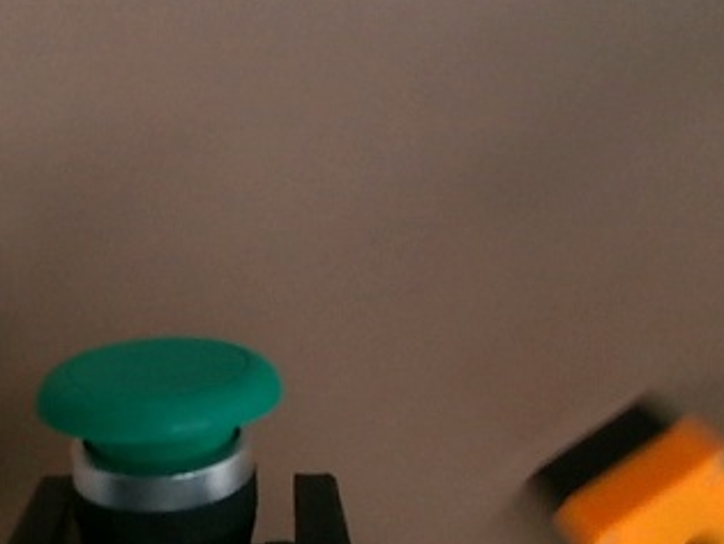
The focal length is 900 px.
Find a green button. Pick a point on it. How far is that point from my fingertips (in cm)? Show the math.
Where the fingertips would meet: at (186, 519), depth ≈ 16.4 cm
Green button: at (160, 404), depth ≈ 13.0 cm
Ahead = object depth − fingertip depth = 13.0 − 16.4 = -3.4 cm
Right of the fingertips ≈ -0.2 cm
Down from the fingertips ≈ -2.9 cm
Total distance = √(ahead² + right² + down²) = √((-3.4)² + (-0.2)² + (-2.9)²) = 4.5 cm
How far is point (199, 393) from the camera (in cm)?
13.3
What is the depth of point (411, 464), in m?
0.44
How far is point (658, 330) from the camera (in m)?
0.44
